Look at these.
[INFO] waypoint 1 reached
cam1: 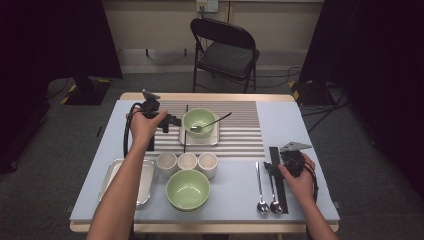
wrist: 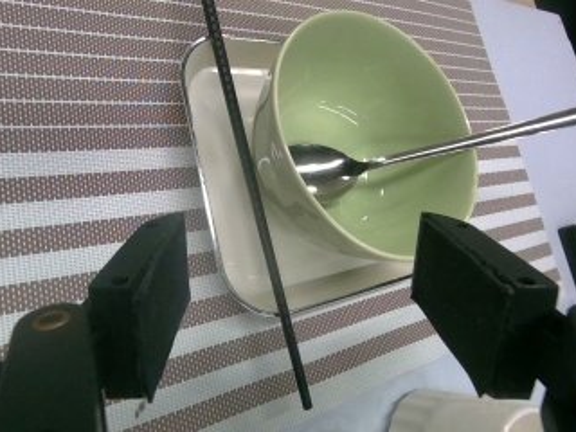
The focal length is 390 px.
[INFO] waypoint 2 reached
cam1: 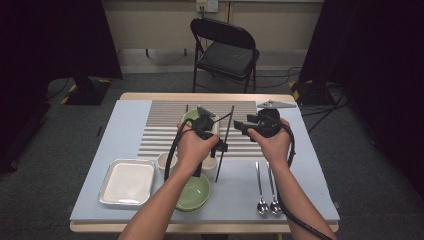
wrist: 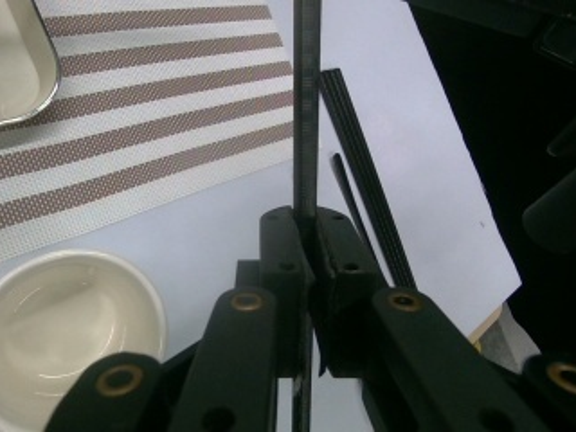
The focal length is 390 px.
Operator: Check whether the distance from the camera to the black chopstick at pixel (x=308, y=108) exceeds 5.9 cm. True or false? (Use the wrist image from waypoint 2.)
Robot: true
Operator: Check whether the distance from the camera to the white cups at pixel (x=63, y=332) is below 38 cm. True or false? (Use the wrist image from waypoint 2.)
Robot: true
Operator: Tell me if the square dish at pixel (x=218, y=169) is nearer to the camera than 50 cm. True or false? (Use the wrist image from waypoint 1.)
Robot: true
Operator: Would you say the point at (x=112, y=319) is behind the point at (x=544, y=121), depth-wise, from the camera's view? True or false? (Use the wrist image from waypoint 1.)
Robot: false
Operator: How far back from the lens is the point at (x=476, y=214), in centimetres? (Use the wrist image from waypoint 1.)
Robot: approximately 31.3 cm
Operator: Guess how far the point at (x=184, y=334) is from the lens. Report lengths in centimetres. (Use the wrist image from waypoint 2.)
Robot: approximately 21.4 cm
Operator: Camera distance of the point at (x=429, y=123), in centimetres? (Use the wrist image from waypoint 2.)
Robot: approximately 38.5 cm
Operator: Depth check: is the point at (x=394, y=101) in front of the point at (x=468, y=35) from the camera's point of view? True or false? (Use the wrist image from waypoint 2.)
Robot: true
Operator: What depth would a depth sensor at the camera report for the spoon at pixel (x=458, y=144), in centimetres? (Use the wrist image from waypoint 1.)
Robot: approximately 21.0 cm
